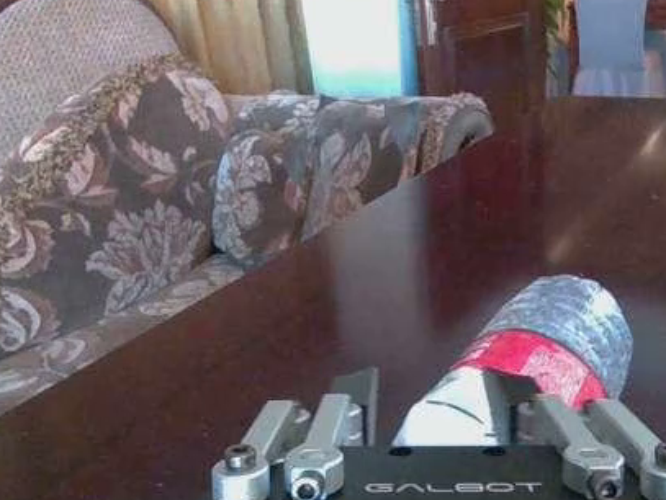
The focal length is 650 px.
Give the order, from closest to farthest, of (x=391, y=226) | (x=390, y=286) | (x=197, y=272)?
(x=390, y=286) → (x=391, y=226) → (x=197, y=272)

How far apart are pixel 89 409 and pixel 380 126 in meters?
0.984

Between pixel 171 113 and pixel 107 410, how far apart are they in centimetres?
124.2

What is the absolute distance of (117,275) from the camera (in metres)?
1.366

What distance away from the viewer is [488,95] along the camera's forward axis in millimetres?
2459

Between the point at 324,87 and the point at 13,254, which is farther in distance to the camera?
the point at 324,87

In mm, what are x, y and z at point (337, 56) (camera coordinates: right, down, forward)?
(24, -731, 2426)

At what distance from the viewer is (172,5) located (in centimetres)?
249.4

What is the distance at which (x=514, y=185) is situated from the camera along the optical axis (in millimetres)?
609

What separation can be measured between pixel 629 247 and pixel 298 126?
1.100 meters

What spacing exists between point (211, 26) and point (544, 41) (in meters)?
1.381

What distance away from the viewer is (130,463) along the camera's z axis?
1.037 ft

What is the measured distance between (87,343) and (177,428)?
1.018m

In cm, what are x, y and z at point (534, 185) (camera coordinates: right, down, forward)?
(19.4, -6.2, 60.4)

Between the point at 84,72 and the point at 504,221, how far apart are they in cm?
129.1

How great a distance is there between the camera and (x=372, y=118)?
1.287m

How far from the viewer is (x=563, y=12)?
386.1 cm

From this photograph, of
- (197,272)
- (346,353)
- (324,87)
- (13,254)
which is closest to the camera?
(346,353)

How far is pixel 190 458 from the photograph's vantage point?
31.2 cm

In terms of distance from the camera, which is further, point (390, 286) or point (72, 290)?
point (72, 290)

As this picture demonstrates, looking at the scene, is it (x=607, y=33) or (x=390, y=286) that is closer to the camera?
(x=390, y=286)

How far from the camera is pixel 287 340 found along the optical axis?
0.400 metres

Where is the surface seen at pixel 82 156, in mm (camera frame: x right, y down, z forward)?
(-507, -193, 1373)
